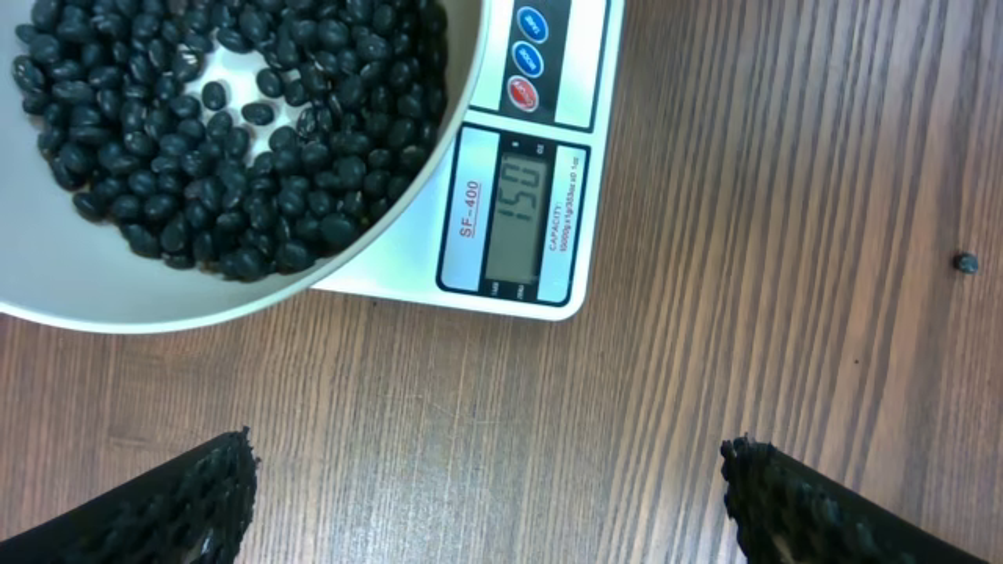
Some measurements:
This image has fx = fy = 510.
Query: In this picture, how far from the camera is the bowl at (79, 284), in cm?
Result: 14 centimeters
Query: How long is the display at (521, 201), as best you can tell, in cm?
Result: 5 centimeters
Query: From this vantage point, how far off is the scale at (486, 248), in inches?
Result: 8 inches
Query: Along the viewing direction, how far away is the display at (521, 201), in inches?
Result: 8 inches
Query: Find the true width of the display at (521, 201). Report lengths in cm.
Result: 2 centimeters
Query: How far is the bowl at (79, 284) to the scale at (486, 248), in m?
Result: 0.13 meters
